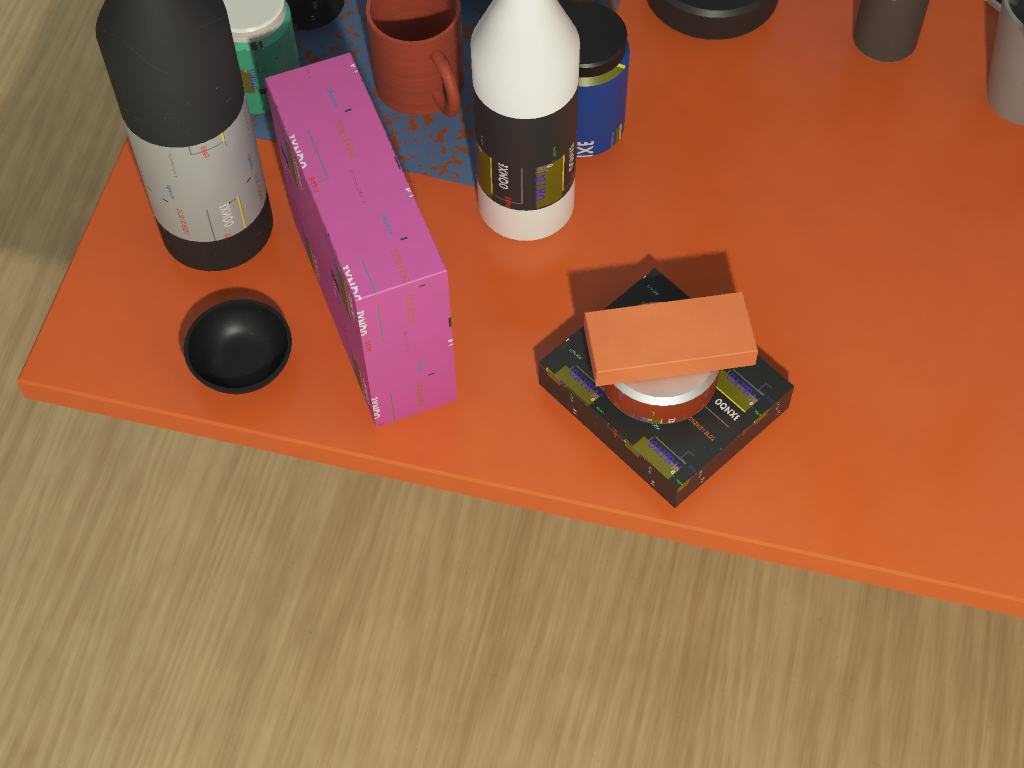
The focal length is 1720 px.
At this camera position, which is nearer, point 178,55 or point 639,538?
point 178,55

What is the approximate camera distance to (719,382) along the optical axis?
123.4cm

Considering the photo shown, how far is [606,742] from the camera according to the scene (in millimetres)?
1790

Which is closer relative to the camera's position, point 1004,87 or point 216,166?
point 216,166

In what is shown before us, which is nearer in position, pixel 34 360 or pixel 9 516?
pixel 34 360

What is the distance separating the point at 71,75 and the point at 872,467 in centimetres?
138.8

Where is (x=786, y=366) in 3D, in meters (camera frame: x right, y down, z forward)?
(0.204, -0.013, 1.278)

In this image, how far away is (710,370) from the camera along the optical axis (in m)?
1.196

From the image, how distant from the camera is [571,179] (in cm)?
130.3

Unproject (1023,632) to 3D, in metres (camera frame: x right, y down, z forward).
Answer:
(0.550, 0.267, 1.846)

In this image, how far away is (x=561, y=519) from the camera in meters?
1.918

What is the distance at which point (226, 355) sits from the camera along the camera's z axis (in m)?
1.283

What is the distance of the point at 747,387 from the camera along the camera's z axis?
1231 mm

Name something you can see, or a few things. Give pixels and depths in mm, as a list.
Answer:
- box [365,238]: 1130 mm

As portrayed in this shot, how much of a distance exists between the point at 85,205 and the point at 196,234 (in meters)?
0.913

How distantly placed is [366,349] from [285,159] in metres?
0.177

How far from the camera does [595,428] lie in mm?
1241

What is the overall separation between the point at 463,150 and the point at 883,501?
43.6 cm
